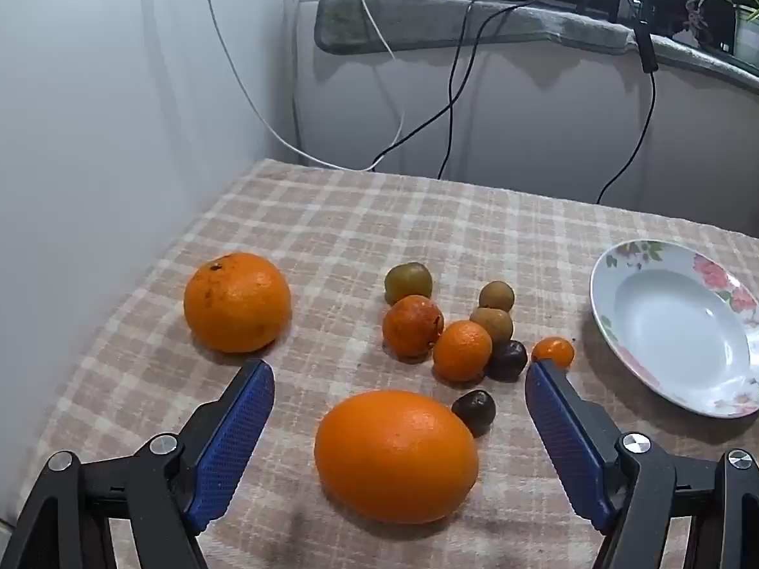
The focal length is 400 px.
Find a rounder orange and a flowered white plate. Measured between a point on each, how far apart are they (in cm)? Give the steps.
Rounder orange: at (463, 352), depth ≈ 22.1 cm
Flowered white plate: at (684, 325), depth ≈ 25.9 cm
Difference across the image ≈ 19.5 cm
Depth difference = 25.9 - 22.1 = 3.8 cm
Total distance = √(difference across the image² + depth difference²) = √(19.5² + 3.8²) = 19.9 cm
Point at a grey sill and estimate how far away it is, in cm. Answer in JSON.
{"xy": [412, 24], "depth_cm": 45.3}
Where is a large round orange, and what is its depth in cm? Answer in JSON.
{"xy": [394, 456], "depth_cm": 14.3}
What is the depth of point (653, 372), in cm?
22.3
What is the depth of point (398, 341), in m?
0.241
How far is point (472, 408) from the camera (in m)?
0.200
